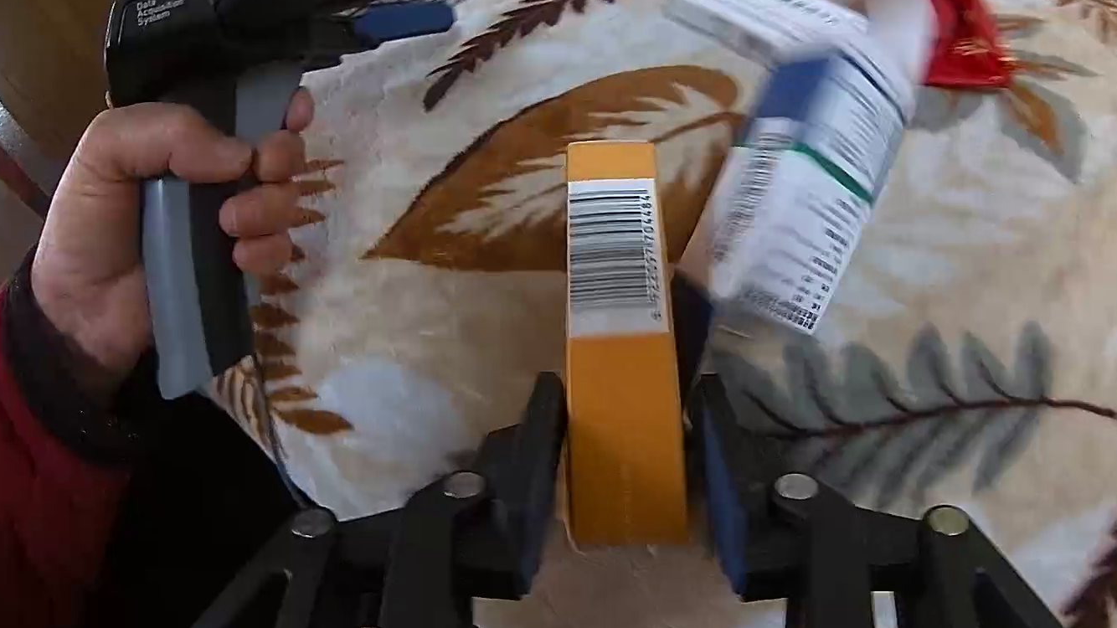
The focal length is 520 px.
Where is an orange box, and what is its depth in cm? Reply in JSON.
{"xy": [622, 342], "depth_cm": 11.3}
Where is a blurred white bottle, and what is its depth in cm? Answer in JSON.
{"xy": [809, 193], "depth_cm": 13.5}
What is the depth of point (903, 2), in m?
0.19
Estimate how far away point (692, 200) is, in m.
0.18
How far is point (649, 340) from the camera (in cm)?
11.4
